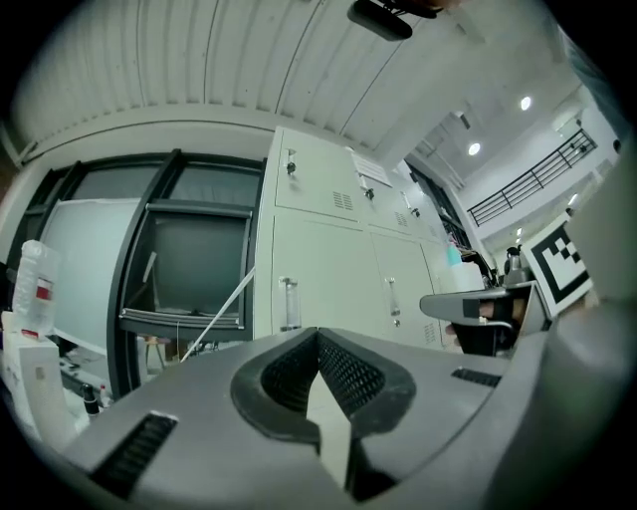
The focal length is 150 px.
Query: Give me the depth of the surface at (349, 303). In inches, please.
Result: Approximately 12.9 in.
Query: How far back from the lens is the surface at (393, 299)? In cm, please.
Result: It's 38.9 cm away.
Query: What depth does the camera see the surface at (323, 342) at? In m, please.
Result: The depth is 0.095 m.
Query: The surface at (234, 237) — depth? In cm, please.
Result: It's 103.9 cm away.
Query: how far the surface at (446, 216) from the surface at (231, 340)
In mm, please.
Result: Around 4730 mm.
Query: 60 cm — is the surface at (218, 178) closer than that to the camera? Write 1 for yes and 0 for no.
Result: 0
